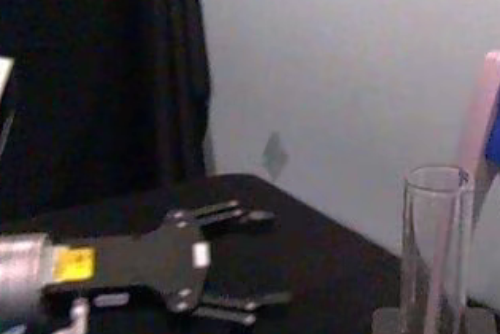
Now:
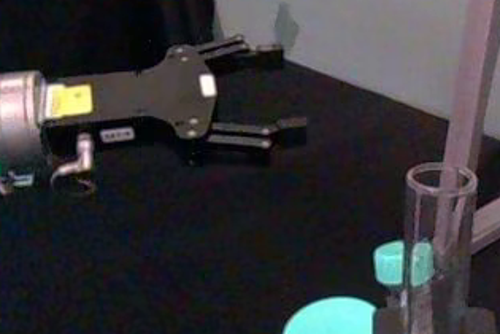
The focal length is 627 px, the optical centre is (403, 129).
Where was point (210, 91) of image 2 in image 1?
[202, 261]
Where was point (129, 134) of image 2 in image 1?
[122, 300]
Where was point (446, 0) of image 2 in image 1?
[429, 160]
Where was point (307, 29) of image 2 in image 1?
[295, 160]
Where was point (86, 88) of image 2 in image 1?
[88, 252]
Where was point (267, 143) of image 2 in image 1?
[251, 319]
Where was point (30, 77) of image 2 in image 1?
[39, 241]
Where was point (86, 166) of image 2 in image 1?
out of view
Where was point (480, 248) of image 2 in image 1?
out of view
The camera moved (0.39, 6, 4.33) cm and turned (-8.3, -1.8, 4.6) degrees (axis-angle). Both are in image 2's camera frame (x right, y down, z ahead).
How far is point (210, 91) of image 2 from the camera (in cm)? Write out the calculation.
In image 1: (202, 261)
Lens distortion: small
Without the rotation = (202, 261) rotated by (8.3, 1.8, -4.6) degrees = (235, 182)
Disparity in y = 182 - 91 = 91 px
Pixels from centre = 182 - 129 = 53 px
Depth = (focal length × move down - pixels from centre × move ahead) / disparity = (627 × 6 - 53 × 4.33) / 91 = (3762 - 229.49) / 91 = 3532.51 / 91 = 38.8 cm
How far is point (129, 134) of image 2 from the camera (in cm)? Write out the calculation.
In image 1: (122, 300)
Lens distortion: small
Without the rotation = (122, 300) rotated by (8.3, 1.8, -4.6) degrees = (164, 224)
Disparity in y = 224 - 134 = 90 px
Pixels from centre = 224 - 129 = 95 px
Depth = (focal length × move down - pixels from centre × move ahead) / disparity = (627 × 6 - 95 × 4.33) / 90 = (3762 - 411.35) / 90 = 3350.65 / 90 = 37.2 cm
